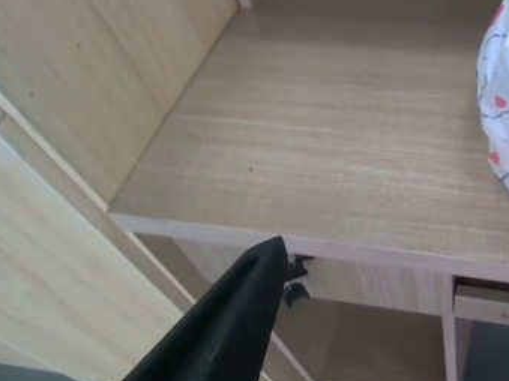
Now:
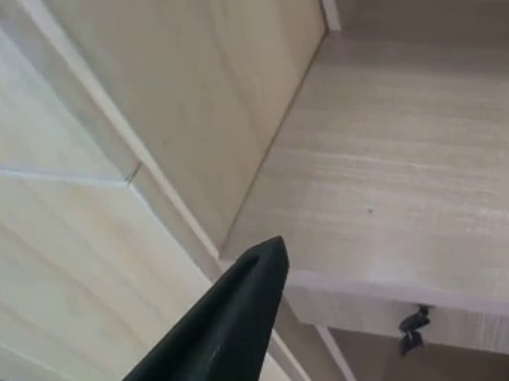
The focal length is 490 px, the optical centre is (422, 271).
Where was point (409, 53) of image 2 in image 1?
[312, 28]
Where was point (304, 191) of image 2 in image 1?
[193, 152]
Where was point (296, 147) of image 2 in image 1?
[193, 113]
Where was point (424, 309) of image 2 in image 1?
[299, 259]
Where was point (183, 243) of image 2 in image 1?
[65, 194]
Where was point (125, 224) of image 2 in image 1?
[6, 174]
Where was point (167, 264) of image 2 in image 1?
[57, 216]
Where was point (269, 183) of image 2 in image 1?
[163, 145]
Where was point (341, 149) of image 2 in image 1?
[234, 114]
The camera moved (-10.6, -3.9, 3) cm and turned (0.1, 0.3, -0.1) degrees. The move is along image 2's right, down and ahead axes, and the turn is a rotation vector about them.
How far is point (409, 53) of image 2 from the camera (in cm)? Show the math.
Match in image 1: (312, 28)
Lens distortion: small
Corrected for the turn = (312, 28) rotated by (-0.1, -0.3, 0.1) degrees = (310, 29)
Shift in x = 310 - 409 = -99 px
Pixels from centre = 310 - 422 = -112 px
Depth = (focal length * move right - pixels from centre * move ahead) / shift = (490 * (-10.6) - (-112) * 3) / (-99) = (-5194 - (-336)) / (-99) = -4858 / (-99) = 49.1 cm
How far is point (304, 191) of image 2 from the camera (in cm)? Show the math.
Match in image 1: (193, 152)
Lens distortion: small
Corrected for the turn = (193, 152) rotated by (-0.1, -0.3, 0.1) degrees = (190, 152)
Shift in x = 190 - 304 = -114 px
Pixels from centre = 190 - 422 = -232 px
Depth = (focal length * move right - pixels from centre * move ahead) / shift = (490 * (-10.6) - (-232) * 3) / (-114) = (-5194 - (-696)) / (-114) = -4498 / (-114) = 39.5 cm
